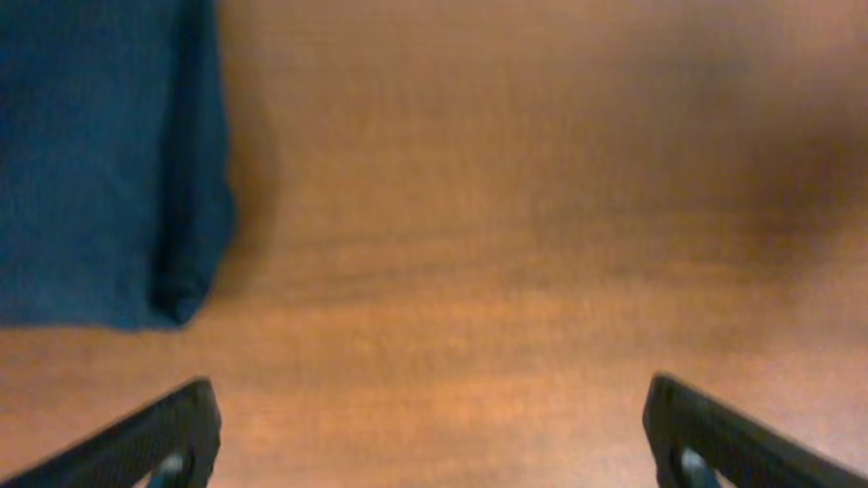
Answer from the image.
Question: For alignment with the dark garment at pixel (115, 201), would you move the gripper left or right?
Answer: From what I can see, left.

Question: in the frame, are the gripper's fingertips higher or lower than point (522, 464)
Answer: The gripper's fingertips are higher in the frame.

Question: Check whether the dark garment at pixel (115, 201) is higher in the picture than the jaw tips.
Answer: Yes.

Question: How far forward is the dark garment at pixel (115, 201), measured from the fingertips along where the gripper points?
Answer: Looks like 0.135 m.

